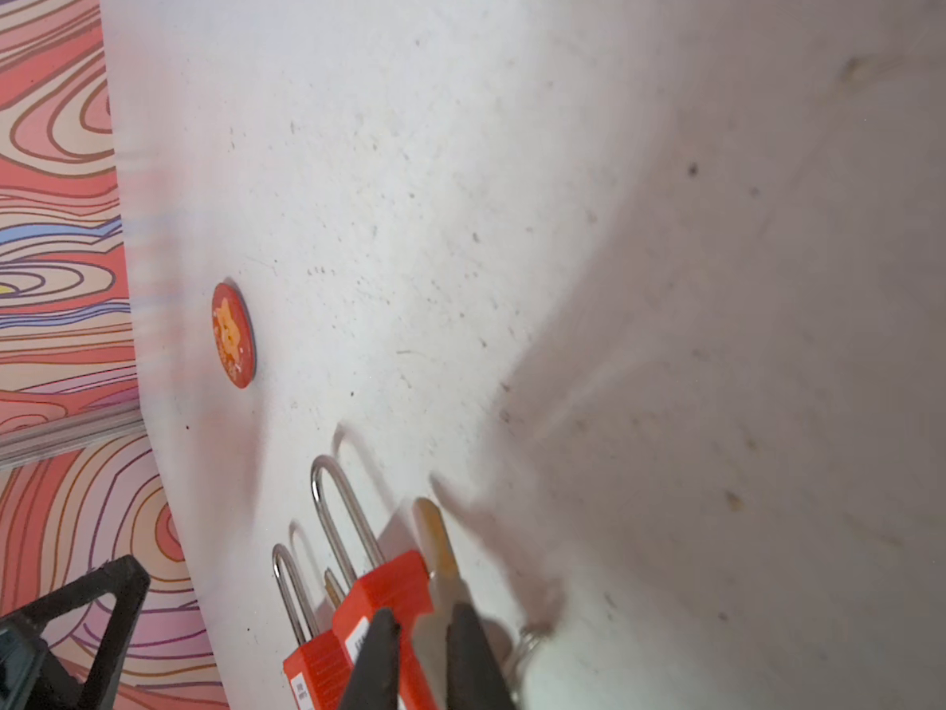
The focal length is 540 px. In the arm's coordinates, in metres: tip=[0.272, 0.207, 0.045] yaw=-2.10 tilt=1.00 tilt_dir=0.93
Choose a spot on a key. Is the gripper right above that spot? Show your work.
Key: pixel (437, 539)
Going straight down, the gripper lands at: (540, 553)
Error right in the image ~ -0.026 m
Error up in the image ~ -0.013 m (measured parallel to the ground, though from here the point appears above the landing spot)
Image right, in the arm's axes = (cos(yaw), sin(yaw)) = (cos(-2.10), sin(-2.10)) = (-0.505, -0.863)
Image up, in the arm's axes = (-sin(yaw), cos(yaw)) = (0.863, -0.505)
Move = error right * image right + error up * image up = -0.026 * (-0.505, -0.863) + (-0.013) * (0.863, -0.505) = (0.002, 0.029) m
New position = tip + move = (0.272, 0.207) + (0.002, 0.029) = (0.274, 0.236) m
Distance to move = sqrt(0.002**2 + 0.029**2) = 0.029 m
Lined up (within 0.02 m)? 0.029 >= 0.02, so no
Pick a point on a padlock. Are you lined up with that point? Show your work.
Padlock: pixel (391, 585)
Going straight down, the gripper lands at: (540, 553)
Error right in the image ~ -0.038 m
Error up in the image ~ -0.034 m
Image right, in the arm's axes = (cos(yaw), sin(yaw)) = (cos(-2.10), sin(-2.10)) = (-0.505, -0.863)
Image up, in the arm's axes = (-sin(yaw), cos(yaw)) = (0.863, -0.505)
Move = error right * image right + error up * image up = -0.038 * (-0.505, -0.863) + (-0.034) * (0.863, -0.505) = (-0.010, 0.050) m
New position = tip + move = (0.272, 0.207) + (-0.010, 0.050) = (0.262, 0.257) m
Distance to move = sqrt((-0.010)**2 + 0.050**2) = 0.051 m
Lined up (within 0.02 m)? 0.051 >= 0.02, so no
